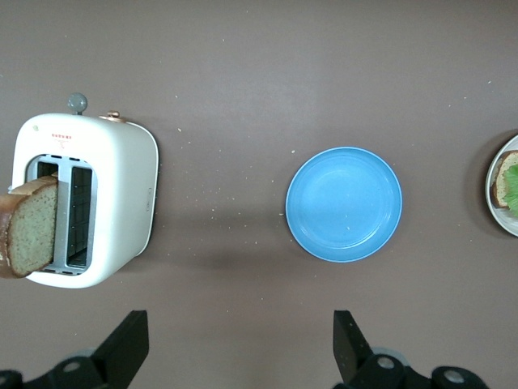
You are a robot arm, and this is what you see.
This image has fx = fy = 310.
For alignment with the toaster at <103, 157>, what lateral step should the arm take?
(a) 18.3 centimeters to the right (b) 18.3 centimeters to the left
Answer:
(b)
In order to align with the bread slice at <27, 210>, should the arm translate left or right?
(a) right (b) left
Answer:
(b)
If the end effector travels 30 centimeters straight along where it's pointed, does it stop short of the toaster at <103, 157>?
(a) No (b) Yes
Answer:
(a)
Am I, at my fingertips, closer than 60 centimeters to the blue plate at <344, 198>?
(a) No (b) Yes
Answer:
(b)
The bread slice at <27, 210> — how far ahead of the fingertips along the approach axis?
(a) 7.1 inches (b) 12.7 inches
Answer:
(a)
